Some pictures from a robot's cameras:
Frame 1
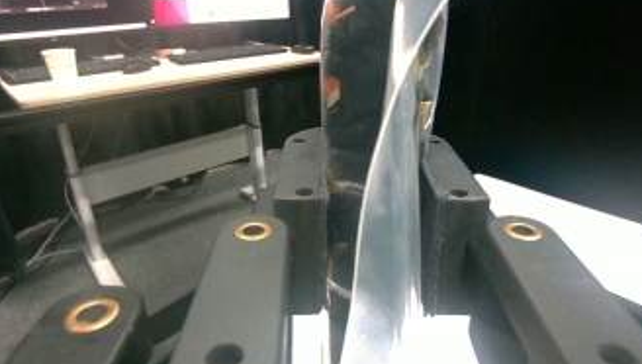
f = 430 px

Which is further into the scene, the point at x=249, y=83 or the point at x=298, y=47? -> The point at x=298, y=47 is the more distant one.
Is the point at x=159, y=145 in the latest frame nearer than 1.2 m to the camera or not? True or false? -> False.
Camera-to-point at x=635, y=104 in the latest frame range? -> Roughly 1.03 m.
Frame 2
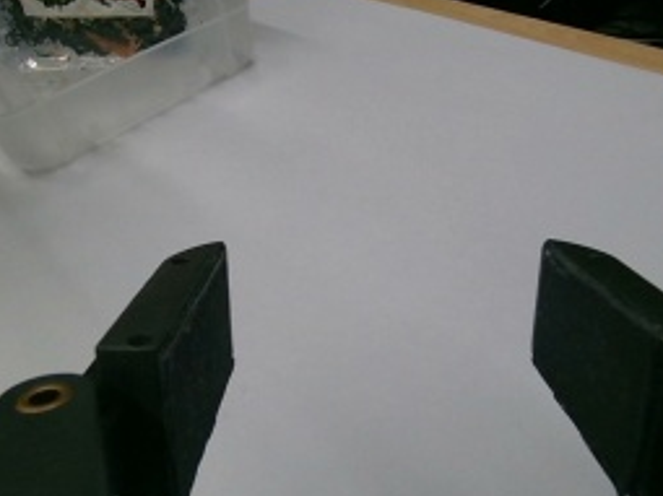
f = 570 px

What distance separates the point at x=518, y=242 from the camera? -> Looks like 0.29 m.
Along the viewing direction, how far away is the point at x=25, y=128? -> Looks like 0.37 m.
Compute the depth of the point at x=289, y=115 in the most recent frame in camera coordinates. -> Depth: 0.41 m.
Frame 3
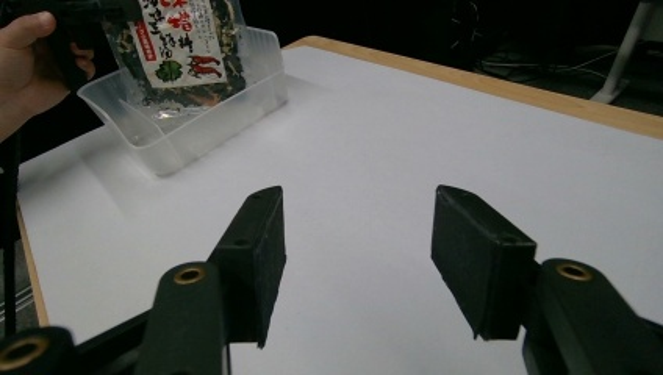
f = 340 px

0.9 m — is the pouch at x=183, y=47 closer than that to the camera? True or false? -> True.
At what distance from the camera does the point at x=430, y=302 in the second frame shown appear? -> It's roughly 0.27 m from the lens.
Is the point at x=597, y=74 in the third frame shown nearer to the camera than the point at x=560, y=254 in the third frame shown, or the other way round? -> Should be the point at x=560, y=254 in the third frame shown.
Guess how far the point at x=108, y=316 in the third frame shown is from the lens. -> I'd say 0.28 m.
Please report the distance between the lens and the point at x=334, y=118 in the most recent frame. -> Approximately 0.44 m.
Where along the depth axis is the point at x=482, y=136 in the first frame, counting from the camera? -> Around 1.43 m.
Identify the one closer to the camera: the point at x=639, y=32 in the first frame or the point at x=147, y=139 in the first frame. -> The point at x=639, y=32 in the first frame is closer.
